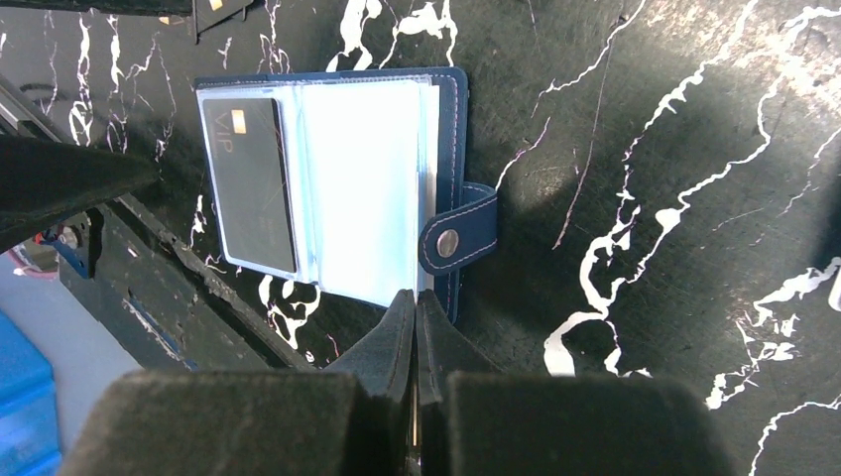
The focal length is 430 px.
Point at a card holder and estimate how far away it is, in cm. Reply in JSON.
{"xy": [354, 215], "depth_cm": 18.9}
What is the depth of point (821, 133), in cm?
11.6
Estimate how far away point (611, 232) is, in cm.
15.0
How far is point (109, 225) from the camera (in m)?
0.336
